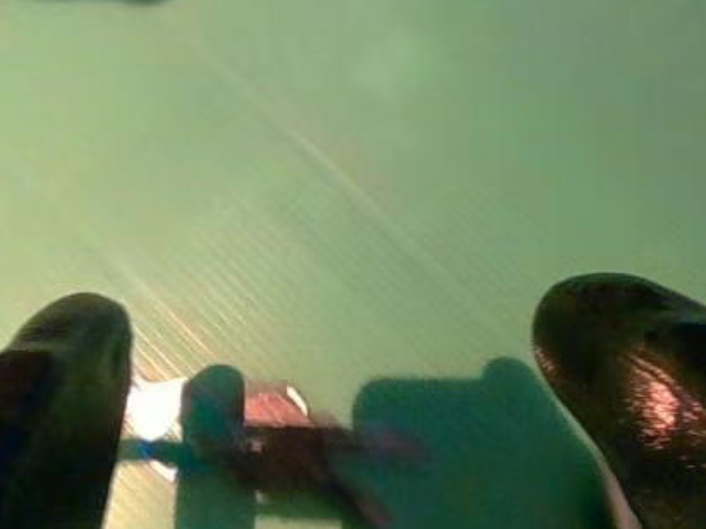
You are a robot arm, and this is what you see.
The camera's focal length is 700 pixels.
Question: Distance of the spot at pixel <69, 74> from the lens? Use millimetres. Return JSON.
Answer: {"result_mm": 171}

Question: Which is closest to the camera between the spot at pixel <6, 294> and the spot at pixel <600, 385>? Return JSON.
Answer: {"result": "spot at pixel <600, 385>"}

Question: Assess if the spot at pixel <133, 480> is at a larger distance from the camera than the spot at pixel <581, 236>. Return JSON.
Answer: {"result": false}

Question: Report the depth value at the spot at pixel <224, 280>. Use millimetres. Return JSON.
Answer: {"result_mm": 163}

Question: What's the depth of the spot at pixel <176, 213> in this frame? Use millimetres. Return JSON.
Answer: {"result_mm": 166}

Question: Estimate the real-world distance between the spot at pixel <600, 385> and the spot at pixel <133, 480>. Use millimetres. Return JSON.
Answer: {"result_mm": 101}

